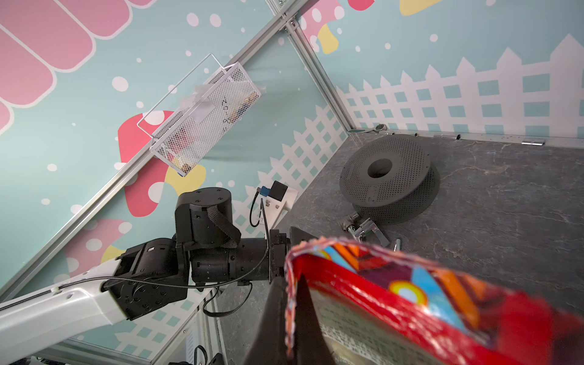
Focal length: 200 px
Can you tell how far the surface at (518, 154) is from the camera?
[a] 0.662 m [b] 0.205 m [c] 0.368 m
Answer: c
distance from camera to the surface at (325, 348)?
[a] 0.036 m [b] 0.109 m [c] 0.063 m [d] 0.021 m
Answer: c
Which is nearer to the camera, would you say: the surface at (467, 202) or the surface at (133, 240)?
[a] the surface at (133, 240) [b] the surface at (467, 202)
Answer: b
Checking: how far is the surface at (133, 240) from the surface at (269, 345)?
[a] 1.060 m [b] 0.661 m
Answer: b
